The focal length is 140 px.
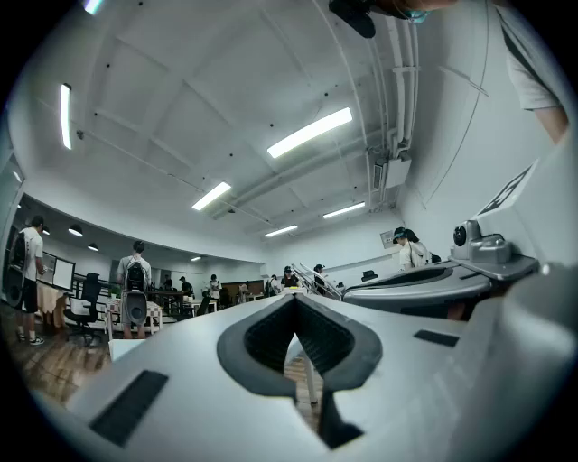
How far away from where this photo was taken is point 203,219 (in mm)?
3814

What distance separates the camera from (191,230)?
11.076 ft

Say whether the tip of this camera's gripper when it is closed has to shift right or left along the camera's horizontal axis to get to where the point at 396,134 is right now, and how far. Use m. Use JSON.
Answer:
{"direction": "right", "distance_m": 1.646}

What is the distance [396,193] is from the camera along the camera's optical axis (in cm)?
351.8

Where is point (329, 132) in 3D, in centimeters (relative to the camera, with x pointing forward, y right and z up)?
(213.8, 70.1, 177.2)

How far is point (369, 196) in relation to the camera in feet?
10.343

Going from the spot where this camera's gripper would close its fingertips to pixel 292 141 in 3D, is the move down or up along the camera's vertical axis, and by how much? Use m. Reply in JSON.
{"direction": "up", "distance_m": 1.171}

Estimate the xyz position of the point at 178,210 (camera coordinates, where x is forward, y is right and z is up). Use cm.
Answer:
(312.4, -311.2, 49.9)

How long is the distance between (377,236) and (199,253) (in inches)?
220.34

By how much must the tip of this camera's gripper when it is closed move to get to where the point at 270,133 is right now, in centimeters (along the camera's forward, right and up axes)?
(202.9, -37.4, 175.6)

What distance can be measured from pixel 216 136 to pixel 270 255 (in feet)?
15.757

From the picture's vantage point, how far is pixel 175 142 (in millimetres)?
1862

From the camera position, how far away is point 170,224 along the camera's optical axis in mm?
2872

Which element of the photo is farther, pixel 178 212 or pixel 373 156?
pixel 178 212

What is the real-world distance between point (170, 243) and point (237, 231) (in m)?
2.416

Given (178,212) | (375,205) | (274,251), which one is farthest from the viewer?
(274,251)

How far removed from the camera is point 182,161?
88.03 inches

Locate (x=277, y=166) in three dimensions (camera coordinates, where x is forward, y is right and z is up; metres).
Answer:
(2.813, -0.288, 1.364)

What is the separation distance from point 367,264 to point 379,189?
2.420 metres

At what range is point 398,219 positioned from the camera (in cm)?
390.1

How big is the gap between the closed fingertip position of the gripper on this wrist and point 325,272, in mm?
4976

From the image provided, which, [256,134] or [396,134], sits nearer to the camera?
[396,134]

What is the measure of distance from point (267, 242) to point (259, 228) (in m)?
1.217

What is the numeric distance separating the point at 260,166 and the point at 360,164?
2.312 meters

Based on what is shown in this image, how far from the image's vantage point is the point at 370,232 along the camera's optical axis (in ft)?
14.015

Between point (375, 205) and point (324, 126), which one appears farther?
point (375, 205)

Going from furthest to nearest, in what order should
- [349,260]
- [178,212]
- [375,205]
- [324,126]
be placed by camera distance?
[349,260]
[375,205]
[178,212]
[324,126]
